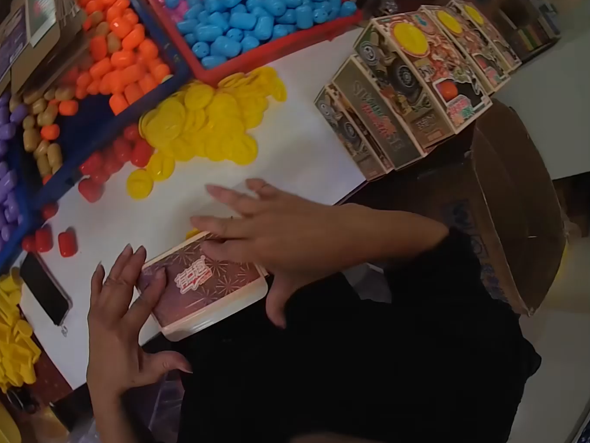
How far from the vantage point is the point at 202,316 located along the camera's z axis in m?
0.240

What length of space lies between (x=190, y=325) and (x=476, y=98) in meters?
0.455

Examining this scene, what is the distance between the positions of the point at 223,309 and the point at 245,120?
12.19 inches

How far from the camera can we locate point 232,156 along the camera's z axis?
422 mm

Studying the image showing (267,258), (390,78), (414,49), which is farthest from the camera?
(390,78)

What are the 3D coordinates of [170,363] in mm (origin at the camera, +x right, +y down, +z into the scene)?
(-111, 128, 195)

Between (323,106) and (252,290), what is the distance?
346 millimetres

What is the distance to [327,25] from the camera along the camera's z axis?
41.2cm

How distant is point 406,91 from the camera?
0.963 feet

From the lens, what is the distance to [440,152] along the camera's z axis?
1.984 ft

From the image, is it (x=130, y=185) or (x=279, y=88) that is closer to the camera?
(x=130, y=185)

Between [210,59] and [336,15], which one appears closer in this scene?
[210,59]

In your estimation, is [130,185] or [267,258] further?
[130,185]

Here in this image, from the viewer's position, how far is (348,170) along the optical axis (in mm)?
472

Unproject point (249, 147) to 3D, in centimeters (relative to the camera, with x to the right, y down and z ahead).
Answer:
(-7.7, -12.2, 42.9)

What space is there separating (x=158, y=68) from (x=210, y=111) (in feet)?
0.443

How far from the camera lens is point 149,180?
1.314ft

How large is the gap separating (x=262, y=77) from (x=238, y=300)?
1.283ft

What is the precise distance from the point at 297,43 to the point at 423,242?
41.3 centimetres

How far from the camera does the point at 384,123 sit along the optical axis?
357 mm

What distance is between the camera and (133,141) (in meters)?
0.372

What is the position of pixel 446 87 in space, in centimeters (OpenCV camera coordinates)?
(20.7, -18.0, 28.6)

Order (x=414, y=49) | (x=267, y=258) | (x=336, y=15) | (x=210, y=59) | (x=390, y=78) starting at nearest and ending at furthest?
(x=267, y=258), (x=414, y=49), (x=390, y=78), (x=210, y=59), (x=336, y=15)
